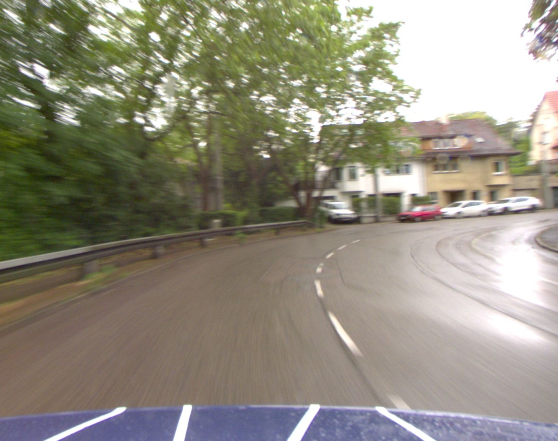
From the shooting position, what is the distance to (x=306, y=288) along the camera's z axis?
8.91 metres

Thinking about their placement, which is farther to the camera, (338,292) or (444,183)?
(444,183)

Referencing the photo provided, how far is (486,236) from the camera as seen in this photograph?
43777 mm

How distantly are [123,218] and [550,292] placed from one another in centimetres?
1162

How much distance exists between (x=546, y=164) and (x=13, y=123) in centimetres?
4894

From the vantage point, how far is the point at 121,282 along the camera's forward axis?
7995mm

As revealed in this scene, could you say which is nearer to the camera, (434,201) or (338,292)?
(338,292)

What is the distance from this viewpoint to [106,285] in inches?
285

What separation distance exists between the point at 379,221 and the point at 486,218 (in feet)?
30.9

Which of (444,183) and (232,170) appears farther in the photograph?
(444,183)

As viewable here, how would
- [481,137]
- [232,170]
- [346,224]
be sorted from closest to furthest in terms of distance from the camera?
[232,170]
[346,224]
[481,137]

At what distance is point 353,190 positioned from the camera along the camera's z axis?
40830mm

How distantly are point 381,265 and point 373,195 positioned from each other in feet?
97.2

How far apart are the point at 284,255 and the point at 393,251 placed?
4.60 m

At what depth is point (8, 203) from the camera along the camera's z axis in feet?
25.1

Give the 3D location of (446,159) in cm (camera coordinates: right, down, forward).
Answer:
(1562, -606, 4221)

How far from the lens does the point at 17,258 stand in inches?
312

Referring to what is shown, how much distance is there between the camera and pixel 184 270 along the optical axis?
35.2ft

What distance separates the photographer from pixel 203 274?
10.1 meters

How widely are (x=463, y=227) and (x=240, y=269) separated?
23.0m

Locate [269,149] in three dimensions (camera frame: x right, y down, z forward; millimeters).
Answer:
(-1306, -6515, 35406)

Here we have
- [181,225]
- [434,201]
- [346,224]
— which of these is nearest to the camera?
[181,225]

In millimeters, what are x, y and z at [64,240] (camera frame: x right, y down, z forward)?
(-6151, 595, 9681)
